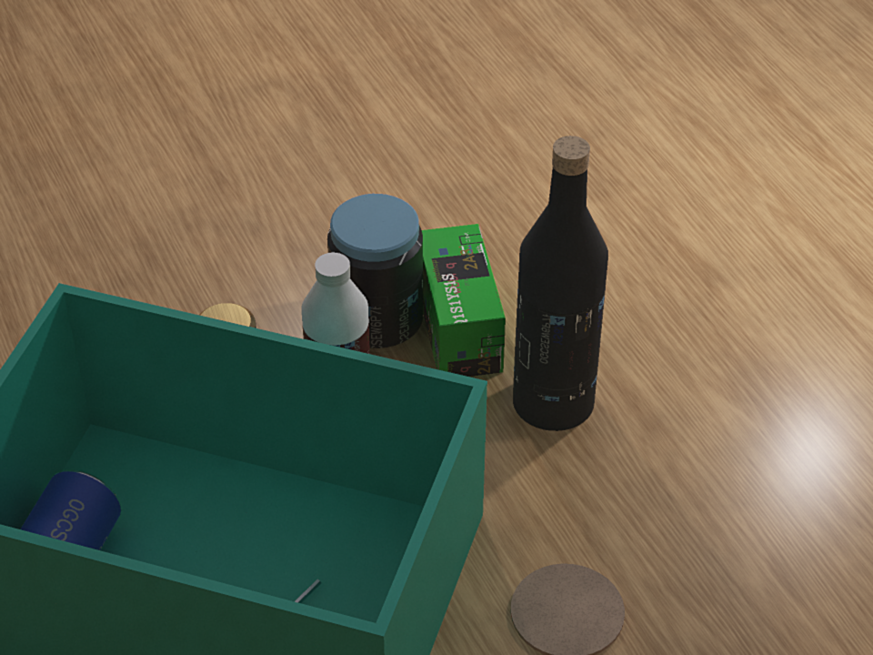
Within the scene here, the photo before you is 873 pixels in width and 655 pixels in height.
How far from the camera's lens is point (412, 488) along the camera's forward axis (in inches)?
60.58

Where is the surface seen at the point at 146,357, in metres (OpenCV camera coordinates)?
(-0.249, 0.025, 1.526)

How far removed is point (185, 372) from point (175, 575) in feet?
0.903

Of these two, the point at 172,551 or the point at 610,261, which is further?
the point at 610,261

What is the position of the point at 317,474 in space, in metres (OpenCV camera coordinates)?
(-0.105, 0.130, 1.566)

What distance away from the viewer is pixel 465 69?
6.576 feet

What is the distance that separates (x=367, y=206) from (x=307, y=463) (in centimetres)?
25.2

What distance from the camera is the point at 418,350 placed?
5.544ft

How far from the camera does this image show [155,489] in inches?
61.55

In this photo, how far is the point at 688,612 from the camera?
1475 millimetres

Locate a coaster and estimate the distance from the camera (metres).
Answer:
(567, 610), 1.471 metres

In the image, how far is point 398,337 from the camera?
168.1 cm

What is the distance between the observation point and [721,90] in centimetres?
197.8

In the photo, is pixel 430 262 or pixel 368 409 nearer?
pixel 368 409

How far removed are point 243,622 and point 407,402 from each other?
0.255m

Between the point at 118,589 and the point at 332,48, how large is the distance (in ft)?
2.914

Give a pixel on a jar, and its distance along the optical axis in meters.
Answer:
(383,262), 1.612 meters

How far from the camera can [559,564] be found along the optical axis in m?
1.505

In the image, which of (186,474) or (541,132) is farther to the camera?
(541,132)
